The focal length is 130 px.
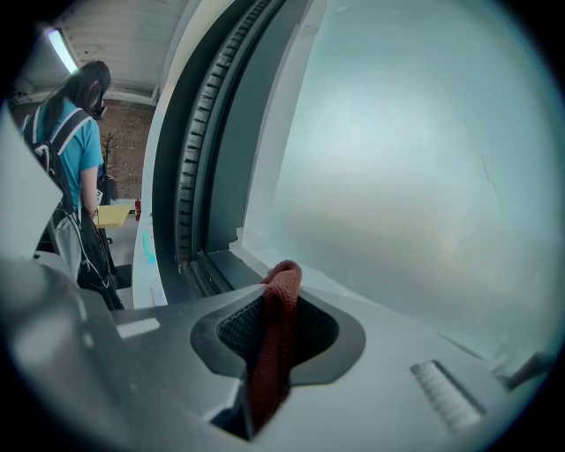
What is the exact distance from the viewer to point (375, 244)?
8.7 cm

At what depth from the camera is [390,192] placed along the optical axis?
0.259 feet

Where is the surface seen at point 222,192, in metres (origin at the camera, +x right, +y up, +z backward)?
(-0.070, 0.035, -0.150)

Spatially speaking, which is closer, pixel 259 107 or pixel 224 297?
pixel 224 297

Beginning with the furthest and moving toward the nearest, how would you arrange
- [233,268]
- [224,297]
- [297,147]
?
[233,268], [297,147], [224,297]

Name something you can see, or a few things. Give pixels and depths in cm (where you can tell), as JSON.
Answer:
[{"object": "blue shirt", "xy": [76, 149]}, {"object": "cloth", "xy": [275, 340], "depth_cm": 8.4}]

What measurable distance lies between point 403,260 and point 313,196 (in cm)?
8.9

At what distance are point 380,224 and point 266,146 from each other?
0.149 m

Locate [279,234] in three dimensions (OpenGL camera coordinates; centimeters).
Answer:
(-0.3, -1.4, -14.8)

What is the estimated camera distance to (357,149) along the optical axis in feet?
0.298

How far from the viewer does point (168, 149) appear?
0.118 m

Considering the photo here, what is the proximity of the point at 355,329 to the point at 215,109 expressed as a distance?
215 millimetres

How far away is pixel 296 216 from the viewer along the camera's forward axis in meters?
0.133

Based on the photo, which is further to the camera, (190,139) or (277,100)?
(277,100)

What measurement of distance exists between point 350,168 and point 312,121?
0.064 m

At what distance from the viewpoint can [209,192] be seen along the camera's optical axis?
0.141m

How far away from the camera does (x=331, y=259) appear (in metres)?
0.111

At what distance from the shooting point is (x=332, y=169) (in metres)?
0.106
